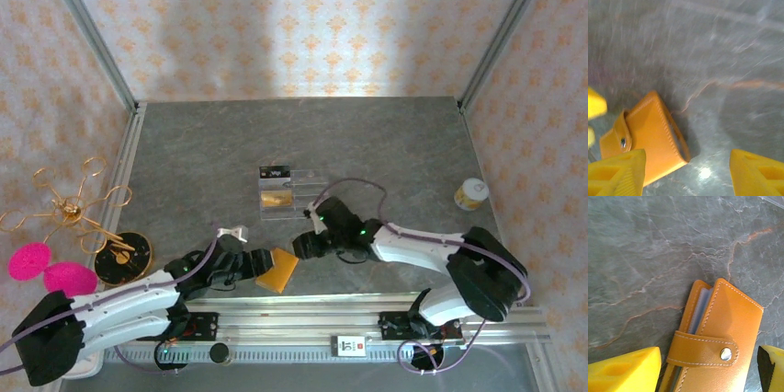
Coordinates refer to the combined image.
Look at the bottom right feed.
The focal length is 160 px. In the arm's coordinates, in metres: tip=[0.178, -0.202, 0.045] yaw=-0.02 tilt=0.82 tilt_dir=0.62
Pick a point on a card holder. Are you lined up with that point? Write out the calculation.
Card holder: at (718, 339)
Where the gripper would land if lowered straight down: (691, 346)
Offset right in the image ≈ 0.020 m
Offset up in the image ≈ 0.002 m
Image right, in the arm's axes = (cos(yaw), sin(yaw)) = (cos(-0.02), sin(-0.02)) = (1.000, -0.020)
Image up, in the arm's axes = (-sin(yaw), cos(yaw)) = (0.020, 1.000)
Move = offset right × image right + offset up × image up = 0.020 × (1.000, -0.020) + 0.002 × (0.020, 1.000) = (0.020, 0.002) m
Goal = tip + move = (0.178, -0.202) + (0.020, 0.002) = (0.198, -0.200) m
Distance to move = √(0.020² + 0.002²) = 0.02010 m
Lined up (within 0.02 m)? 0.02010 ≥ 0.02, so no
